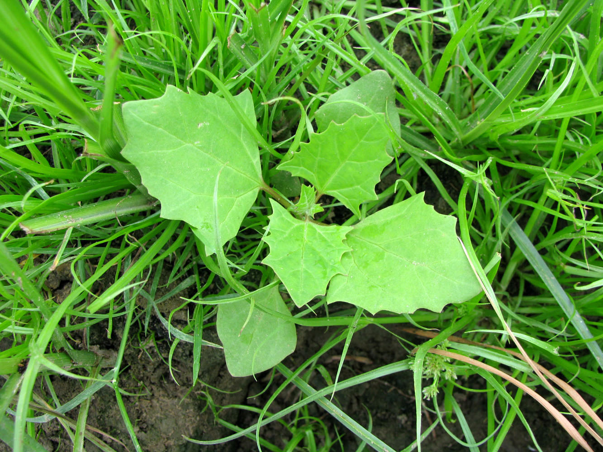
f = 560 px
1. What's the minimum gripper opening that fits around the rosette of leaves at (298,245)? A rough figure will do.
Roughly 15 centimetres.
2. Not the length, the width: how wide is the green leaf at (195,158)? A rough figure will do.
Just about 6 centimetres.
